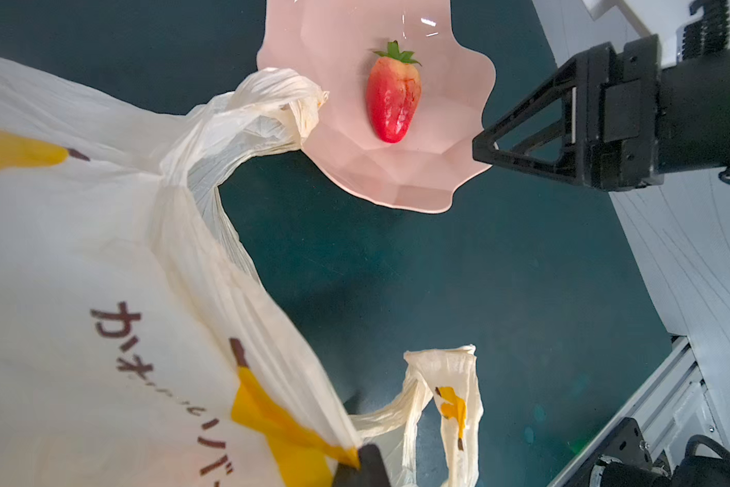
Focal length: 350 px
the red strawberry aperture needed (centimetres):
5
